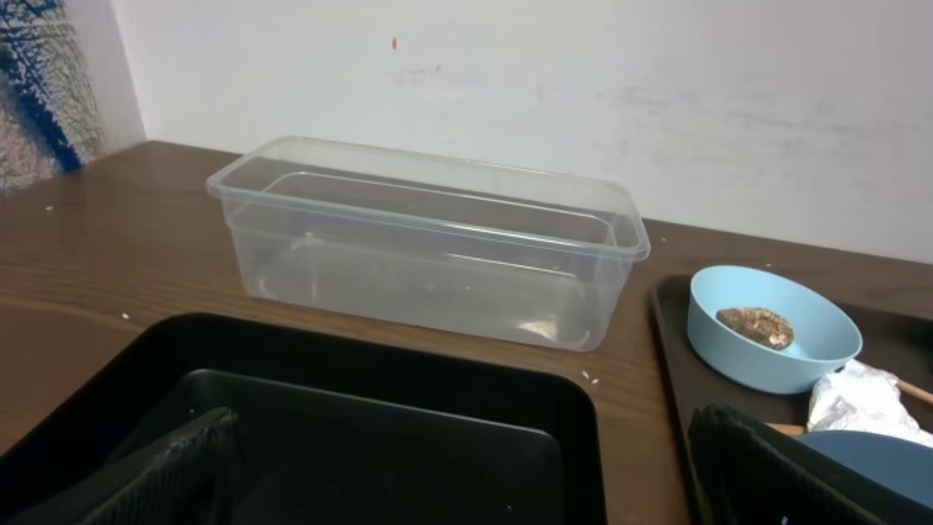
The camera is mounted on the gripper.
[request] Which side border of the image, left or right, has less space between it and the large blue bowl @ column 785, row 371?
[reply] right
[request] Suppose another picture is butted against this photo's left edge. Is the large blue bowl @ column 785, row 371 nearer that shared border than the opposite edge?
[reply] no
